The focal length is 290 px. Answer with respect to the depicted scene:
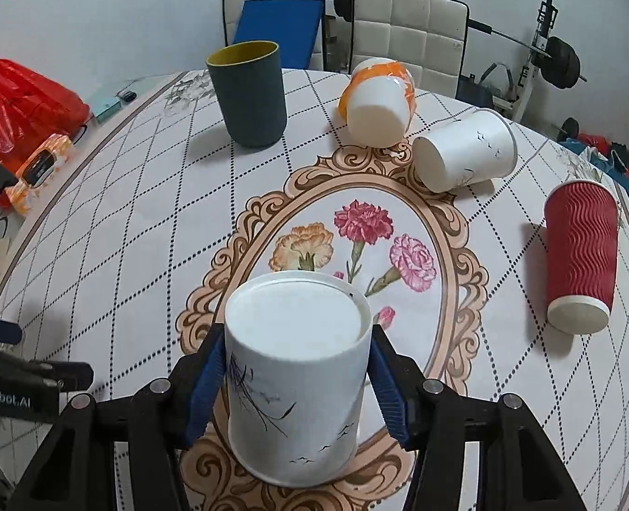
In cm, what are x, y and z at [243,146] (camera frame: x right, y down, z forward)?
(-7.6, -11.9, 28.8)

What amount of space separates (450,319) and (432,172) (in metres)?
0.125

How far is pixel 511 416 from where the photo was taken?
5.5 centimetres

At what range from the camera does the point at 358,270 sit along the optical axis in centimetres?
21.1

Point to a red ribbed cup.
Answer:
(582, 249)

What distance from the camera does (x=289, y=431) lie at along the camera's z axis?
3.64 inches

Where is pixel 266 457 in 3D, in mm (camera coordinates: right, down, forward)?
(-19, 88, 100)

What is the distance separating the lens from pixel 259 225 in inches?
9.24

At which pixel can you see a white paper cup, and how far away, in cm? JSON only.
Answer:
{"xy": [295, 381], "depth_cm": 8.6}

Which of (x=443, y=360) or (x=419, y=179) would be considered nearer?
(x=443, y=360)

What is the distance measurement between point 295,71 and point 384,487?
0.514 metres

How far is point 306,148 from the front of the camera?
0.285 metres

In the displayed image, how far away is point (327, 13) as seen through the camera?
1.352 meters

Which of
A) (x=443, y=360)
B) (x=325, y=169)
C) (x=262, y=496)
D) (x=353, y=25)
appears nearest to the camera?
(x=262, y=496)

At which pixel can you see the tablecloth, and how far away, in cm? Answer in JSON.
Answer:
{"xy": [149, 219], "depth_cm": 24.6}

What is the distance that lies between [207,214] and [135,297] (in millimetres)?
99

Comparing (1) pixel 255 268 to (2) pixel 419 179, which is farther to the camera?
(2) pixel 419 179

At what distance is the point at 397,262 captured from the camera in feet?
0.699

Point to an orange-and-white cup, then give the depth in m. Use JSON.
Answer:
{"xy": [378, 101], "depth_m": 0.230}

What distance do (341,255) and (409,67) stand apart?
37.34 inches

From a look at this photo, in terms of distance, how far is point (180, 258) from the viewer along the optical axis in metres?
0.222

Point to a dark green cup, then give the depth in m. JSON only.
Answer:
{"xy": [248, 95], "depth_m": 0.226}
